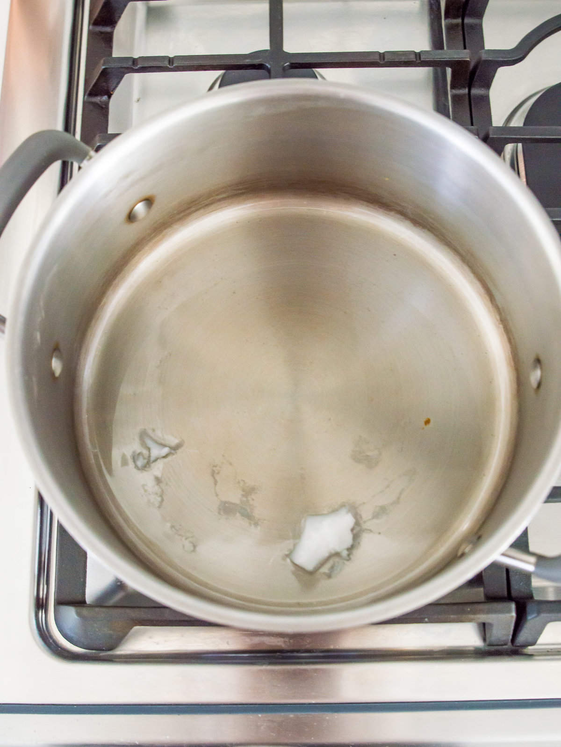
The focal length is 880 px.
**Question:** Give me the depth of the pot interior near <294, 401>. I need it in cm. Tell me briefly.
**Answer:** 47.4 cm or so.

**Question:** Give the 3D distance separating the pot interior near <294, 401> and the spot at pixel <312, 332>. I need it in cm. Answer in a sentence.
**Answer:** It's about 4.0 cm.

**Question:** Give me the depth of the white coconut oil chunk near <323, 539>. I need it in cm. Tell me briefly.
**Answer:** Around 44.4 cm.

**Question:** Depth of the spot at pixel <380, 582> from the viewer (cm)? Tell me briefly.
**Answer:** About 43.8 cm.

**Question:** What's the spatial distance between the spot at pixel <380, 582> and the white coconut oil chunk near <323, 539> (cm)? Tell me briefly.
**Answer:** Just about 3.5 cm.

**Question:** At what distance from the camera does the spot at pixel <284, 534> appear (cm)? Tell me briefly.
**Answer:** Somewhere near 45.0 cm.

